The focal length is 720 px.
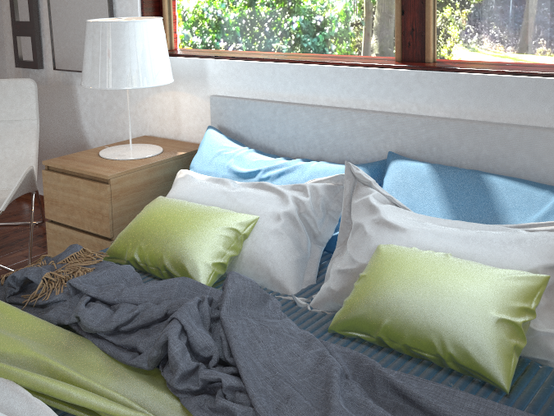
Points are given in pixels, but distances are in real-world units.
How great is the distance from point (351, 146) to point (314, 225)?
1.65 ft

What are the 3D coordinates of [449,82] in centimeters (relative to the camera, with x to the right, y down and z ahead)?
(60, -44, 251)

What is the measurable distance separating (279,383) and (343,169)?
123cm

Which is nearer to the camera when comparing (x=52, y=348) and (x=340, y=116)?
(x=52, y=348)

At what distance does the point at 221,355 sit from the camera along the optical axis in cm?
167

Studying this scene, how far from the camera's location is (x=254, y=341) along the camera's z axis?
165 cm

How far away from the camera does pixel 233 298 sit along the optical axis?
1.76m

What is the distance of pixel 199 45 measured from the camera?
3.33 m

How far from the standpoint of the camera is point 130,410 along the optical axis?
1.54 meters

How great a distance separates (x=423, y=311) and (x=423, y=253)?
190 millimetres

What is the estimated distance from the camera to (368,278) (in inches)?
78.1

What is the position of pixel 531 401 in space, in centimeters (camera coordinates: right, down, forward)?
(56, 41, 173)

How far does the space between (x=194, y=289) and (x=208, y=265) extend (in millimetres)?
290

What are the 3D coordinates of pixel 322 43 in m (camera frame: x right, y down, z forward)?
(0.19, -0.68, 2.93)

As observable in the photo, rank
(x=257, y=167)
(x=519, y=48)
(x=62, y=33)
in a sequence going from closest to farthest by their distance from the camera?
(x=519, y=48), (x=257, y=167), (x=62, y=33)

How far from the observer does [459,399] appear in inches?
60.8

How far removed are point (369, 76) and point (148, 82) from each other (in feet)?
2.94

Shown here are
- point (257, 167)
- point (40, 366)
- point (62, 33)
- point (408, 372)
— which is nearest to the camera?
point (40, 366)

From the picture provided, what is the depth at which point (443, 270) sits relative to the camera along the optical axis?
1.89 meters

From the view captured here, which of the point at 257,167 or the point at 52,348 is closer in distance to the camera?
the point at 52,348

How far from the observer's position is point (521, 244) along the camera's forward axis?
196 cm

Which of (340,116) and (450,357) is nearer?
(450,357)

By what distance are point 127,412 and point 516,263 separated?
1029 mm
